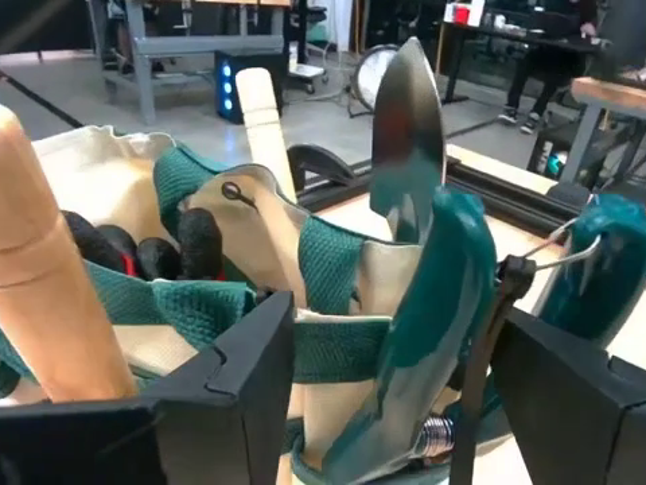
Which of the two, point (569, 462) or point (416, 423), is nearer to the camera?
point (569, 462)

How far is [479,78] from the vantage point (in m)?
4.301

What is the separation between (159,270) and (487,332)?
0.134m

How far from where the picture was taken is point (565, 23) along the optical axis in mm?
3329

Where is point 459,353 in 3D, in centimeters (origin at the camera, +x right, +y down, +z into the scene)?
(2.8, 2.3, 8.7)

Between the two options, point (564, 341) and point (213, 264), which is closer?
point (564, 341)

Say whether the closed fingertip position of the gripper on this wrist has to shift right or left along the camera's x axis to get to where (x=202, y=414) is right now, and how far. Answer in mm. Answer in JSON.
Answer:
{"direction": "left", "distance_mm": 36}

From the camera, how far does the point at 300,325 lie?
110mm

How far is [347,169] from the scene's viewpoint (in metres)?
0.493

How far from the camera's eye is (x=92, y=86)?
12.002 ft

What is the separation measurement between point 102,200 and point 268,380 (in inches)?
6.12

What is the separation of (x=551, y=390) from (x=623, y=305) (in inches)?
1.04

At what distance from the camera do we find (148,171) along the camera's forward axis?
0.700 feet

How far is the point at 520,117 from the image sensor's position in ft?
12.278

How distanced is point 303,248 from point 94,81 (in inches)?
169.22

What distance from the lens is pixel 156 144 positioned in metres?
0.216

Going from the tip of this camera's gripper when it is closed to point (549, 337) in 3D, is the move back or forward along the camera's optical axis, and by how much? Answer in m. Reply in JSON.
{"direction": "back", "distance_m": 0.028}

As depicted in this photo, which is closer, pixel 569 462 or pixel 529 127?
pixel 569 462

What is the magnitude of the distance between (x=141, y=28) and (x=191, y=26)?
0.468 metres

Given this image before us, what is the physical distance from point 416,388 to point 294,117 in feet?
11.809

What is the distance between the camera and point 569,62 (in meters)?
3.333

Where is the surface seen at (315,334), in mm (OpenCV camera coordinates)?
(-2, 23, 110)

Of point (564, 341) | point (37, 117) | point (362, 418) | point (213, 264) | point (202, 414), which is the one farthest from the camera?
point (37, 117)

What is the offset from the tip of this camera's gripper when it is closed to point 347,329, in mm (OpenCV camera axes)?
(-15, 2, 1)

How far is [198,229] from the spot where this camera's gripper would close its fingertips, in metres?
0.089

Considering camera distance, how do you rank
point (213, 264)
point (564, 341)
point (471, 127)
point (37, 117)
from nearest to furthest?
point (564, 341) → point (213, 264) → point (37, 117) → point (471, 127)

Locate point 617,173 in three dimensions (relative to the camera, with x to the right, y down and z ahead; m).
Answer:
(1.581, -0.374, 2.187)
